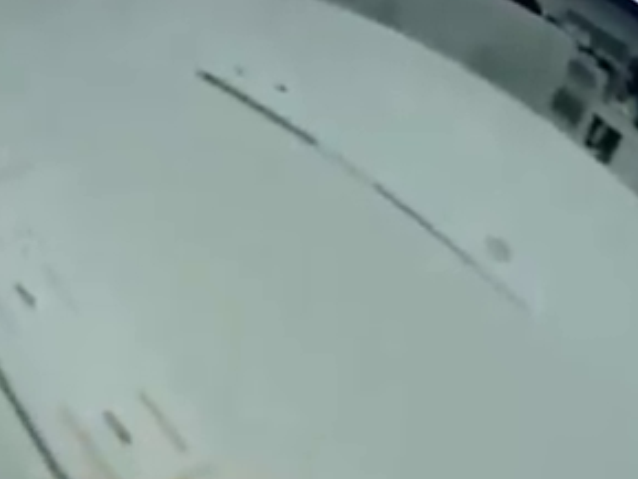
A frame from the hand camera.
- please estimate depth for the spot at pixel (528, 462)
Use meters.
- 0.167 metres
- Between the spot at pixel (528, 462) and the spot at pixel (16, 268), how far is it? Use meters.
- 0.222 metres
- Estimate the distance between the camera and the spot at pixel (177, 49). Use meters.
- 0.355 metres
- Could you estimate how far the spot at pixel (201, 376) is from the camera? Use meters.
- 0.144 metres
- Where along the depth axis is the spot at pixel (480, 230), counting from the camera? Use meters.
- 0.285 metres
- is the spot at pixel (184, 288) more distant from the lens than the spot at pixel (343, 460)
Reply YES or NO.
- YES
